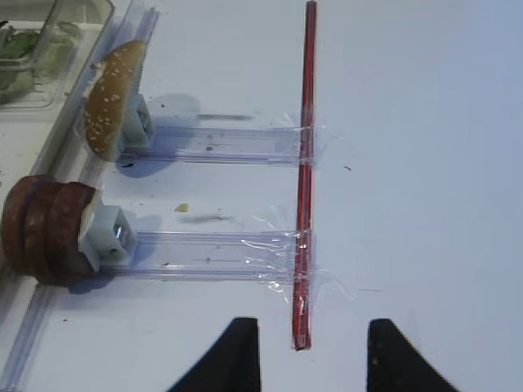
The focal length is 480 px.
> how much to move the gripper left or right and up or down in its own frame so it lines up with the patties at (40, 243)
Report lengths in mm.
155 mm left / 39 mm down.
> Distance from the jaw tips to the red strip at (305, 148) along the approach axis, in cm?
About 29.8 cm.
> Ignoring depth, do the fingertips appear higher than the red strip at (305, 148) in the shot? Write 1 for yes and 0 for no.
0.
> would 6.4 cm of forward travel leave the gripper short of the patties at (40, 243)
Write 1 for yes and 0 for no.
1
